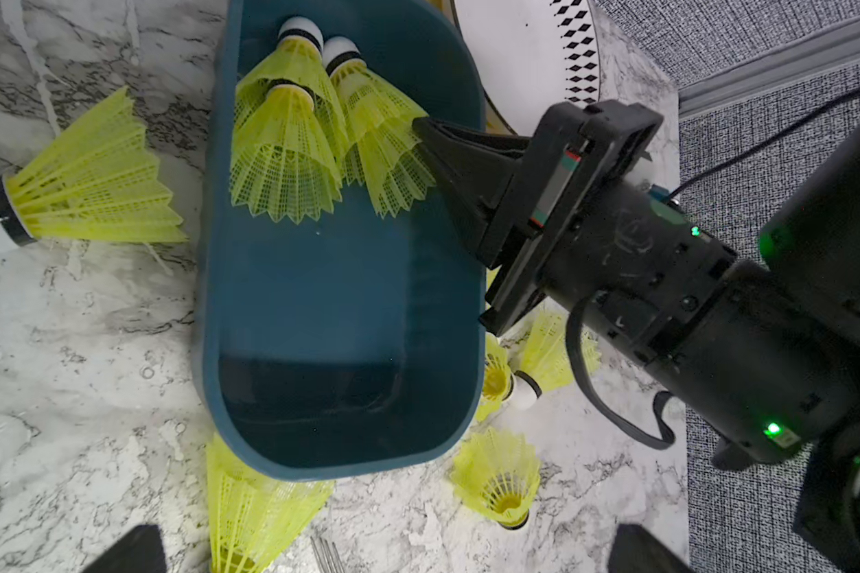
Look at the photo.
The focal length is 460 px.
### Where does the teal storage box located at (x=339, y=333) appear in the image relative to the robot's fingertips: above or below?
Above.

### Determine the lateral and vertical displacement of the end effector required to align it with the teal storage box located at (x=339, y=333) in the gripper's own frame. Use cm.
Left 2.3 cm / down 6.6 cm.

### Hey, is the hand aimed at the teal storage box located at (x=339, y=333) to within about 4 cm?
No.

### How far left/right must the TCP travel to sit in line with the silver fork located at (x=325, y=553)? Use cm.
Left 3.0 cm.

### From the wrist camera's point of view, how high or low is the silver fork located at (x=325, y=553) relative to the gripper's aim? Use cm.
Down 16.6 cm.

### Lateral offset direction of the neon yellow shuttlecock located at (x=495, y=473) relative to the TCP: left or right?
Right.

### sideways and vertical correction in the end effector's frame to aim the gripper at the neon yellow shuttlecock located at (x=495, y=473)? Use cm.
Right 8.5 cm / down 17.5 cm.

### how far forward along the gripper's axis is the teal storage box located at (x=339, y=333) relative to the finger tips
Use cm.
18.0 cm.

